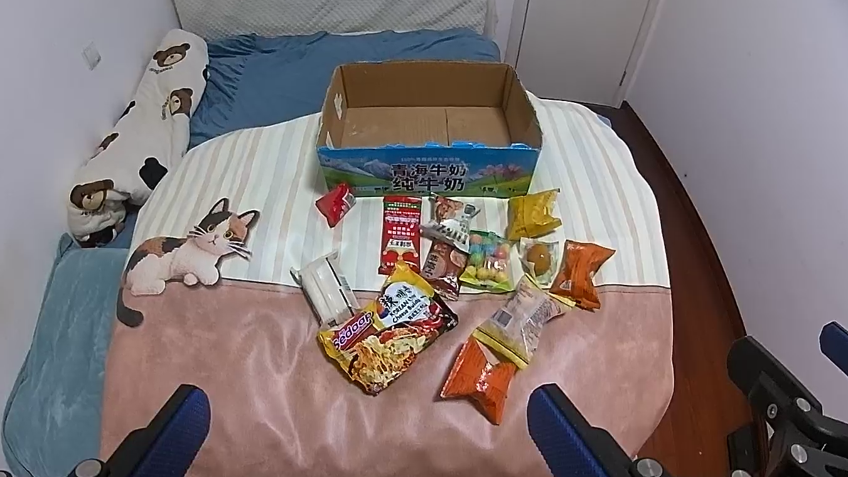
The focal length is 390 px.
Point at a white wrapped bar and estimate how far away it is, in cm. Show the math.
Position in the image: (325, 287)
Edge pixels: (308, 300), (348, 283)
Apparent span = √((348 - 308)² + (300 - 283)²) = 43 px
Physical span ≈ 5.8 cm
Depth = focal length × physical span / apparent span = 390 × 5.8 / 43 = 52.6 cm
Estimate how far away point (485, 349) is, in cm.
45.2
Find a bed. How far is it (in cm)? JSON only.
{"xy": [52, 325], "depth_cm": 70.5}
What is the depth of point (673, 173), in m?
1.573
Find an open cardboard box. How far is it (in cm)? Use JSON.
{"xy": [429, 174], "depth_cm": 53.3}
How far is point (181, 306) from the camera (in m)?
0.519
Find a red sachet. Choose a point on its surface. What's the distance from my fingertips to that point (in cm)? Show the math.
Where the fingertips would meet: at (367, 372), depth ≈ 13.1 cm
Red sachet: at (400, 234), depth ≈ 54.5 cm
Forward = object depth - fingertip depth = 54.5 - 13.1 = 41.4 cm
Right of the fingertips ≈ 4.7 cm
Down from the fingertips ≈ -8.8 cm
Distance = √(forward² + right² + down²) = √(41.4² + 4.7² + (-8.8)²) = 42.6 cm
